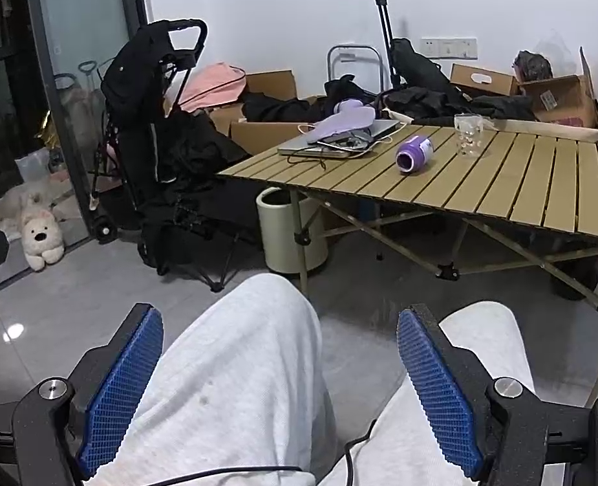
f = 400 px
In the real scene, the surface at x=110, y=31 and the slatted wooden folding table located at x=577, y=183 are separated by 2.2 metres, point to point.
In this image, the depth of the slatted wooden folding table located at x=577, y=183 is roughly 0.6 metres.
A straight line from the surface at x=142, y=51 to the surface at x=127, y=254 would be 0.9 metres long.
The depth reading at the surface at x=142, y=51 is 1.1 metres.
